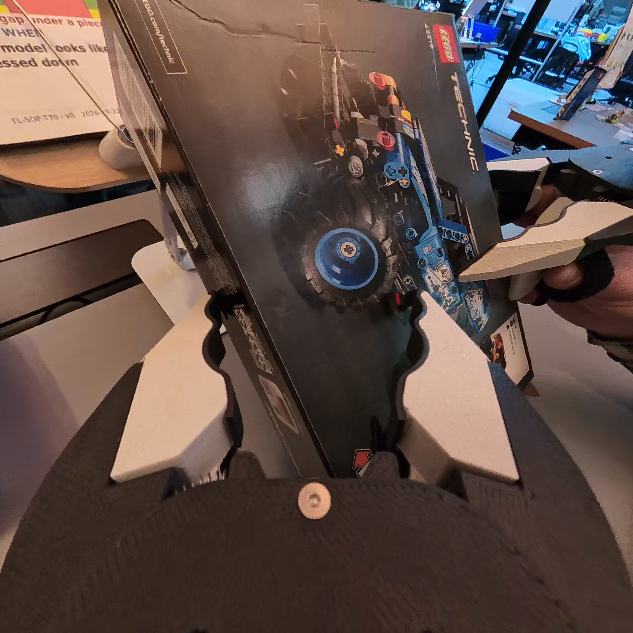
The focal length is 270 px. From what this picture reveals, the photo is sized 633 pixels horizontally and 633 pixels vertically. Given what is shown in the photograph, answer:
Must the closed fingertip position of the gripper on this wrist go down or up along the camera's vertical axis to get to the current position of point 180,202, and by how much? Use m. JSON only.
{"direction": "up", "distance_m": 0.032}

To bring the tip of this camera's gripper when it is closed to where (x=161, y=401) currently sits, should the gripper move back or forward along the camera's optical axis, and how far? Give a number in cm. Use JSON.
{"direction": "back", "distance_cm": 7.9}

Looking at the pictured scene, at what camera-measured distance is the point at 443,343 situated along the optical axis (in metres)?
0.09

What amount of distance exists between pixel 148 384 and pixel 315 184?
95 millimetres

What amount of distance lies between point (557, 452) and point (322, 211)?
10.6cm

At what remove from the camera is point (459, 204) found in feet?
0.54

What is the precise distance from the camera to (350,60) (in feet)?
0.40

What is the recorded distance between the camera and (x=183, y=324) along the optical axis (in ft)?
0.34

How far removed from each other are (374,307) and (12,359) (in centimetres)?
32.3

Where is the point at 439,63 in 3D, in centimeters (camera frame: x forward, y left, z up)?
(15.6, -7.2, 14.9)

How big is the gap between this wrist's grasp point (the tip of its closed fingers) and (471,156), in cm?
13.4

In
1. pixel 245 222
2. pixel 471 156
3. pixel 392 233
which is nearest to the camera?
pixel 245 222

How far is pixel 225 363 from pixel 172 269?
14.4 centimetres

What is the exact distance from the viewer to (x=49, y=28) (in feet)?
0.46

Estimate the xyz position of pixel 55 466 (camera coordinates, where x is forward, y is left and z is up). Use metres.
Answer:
(0.058, 0.057, -0.033)

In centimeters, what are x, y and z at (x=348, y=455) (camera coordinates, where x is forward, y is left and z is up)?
(11.9, -1.4, -6.2)

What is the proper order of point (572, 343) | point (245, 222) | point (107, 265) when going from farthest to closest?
point (572, 343)
point (107, 265)
point (245, 222)

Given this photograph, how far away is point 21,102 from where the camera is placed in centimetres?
13.4

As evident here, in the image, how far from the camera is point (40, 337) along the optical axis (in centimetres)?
25.4

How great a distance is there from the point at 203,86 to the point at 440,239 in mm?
131

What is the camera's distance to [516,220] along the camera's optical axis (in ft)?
0.76

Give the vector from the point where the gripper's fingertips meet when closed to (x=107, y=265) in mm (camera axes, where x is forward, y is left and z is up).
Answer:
(165, 250, 46)

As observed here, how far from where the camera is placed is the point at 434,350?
90mm

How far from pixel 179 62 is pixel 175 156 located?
0.093ft

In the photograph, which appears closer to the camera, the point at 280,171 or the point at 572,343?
the point at 280,171

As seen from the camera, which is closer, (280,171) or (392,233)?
(280,171)
